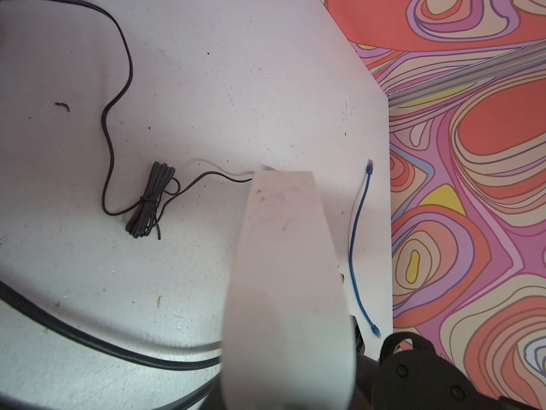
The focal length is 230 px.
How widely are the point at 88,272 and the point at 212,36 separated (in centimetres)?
25.0

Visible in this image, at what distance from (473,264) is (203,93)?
74.2 cm

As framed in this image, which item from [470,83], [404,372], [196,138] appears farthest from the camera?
[470,83]

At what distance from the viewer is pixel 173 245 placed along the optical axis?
0.219m

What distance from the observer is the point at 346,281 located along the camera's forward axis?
0.460m

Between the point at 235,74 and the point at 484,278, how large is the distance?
73.3 cm

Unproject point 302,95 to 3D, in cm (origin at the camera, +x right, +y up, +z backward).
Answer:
(5.1, 17.2, -38.2)

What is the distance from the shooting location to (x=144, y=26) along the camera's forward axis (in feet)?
0.684

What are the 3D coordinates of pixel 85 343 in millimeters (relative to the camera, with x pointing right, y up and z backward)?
(-134, -92, -171)

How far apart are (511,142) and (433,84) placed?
0.264m

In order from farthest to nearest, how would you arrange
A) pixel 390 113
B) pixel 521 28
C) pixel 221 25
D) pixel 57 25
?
pixel 390 113 > pixel 521 28 > pixel 221 25 > pixel 57 25

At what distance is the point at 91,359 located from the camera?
17.4 cm

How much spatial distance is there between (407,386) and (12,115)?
288mm

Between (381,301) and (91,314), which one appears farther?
(381,301)

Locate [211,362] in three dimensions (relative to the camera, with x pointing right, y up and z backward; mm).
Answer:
(-62, -151, -241)

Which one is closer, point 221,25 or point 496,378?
point 221,25

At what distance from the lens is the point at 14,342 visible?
0.488ft

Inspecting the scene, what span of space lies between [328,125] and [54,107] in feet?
1.277

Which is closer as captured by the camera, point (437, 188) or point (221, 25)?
point (221, 25)

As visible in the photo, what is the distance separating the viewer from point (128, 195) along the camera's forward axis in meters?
0.194

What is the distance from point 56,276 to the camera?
0.533ft

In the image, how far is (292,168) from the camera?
353 millimetres

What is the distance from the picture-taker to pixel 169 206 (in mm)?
218
